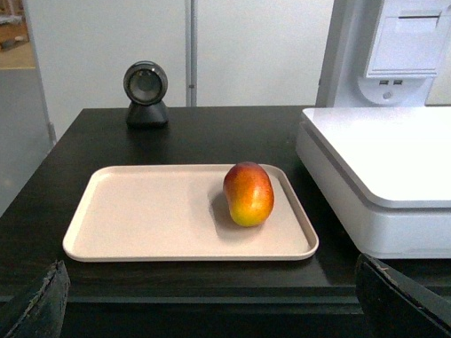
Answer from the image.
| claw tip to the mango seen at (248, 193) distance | 345 mm. |
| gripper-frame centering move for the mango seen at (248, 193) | Right: 79 mm and down: 160 mm. |
